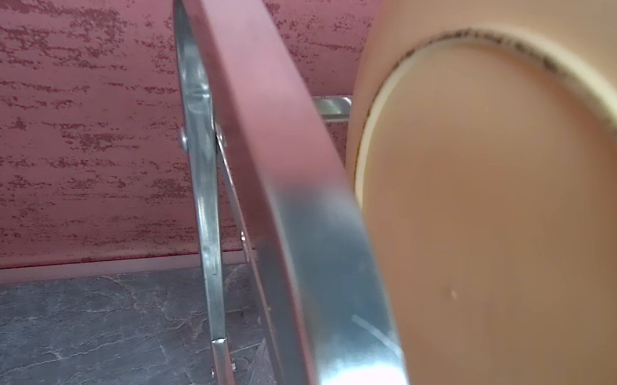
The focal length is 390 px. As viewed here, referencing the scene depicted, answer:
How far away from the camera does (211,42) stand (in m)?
0.08

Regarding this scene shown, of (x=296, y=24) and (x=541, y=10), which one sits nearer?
(x=541, y=10)

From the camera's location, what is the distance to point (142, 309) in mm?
465

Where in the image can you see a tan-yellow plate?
[536, 295]

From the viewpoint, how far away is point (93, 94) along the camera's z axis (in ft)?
1.22

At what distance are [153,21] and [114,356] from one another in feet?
1.04

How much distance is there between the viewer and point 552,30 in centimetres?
6.8

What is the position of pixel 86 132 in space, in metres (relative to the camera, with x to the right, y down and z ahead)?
(-0.207, -0.050, 0.394)

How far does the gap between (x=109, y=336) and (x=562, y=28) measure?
1.602 ft

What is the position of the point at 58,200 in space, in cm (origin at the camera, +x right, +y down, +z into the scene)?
(-26.6, 1.1, 44.2)

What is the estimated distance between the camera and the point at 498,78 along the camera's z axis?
7.7 centimetres

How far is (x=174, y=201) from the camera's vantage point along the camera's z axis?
0.48 meters

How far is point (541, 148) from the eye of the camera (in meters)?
0.07

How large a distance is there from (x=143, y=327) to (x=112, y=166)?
0.17 metres

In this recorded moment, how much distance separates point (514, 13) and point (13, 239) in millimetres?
547

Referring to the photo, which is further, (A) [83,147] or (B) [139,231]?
(B) [139,231]

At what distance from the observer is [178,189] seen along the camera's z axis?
46.6 centimetres

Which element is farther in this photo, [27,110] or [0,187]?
[0,187]
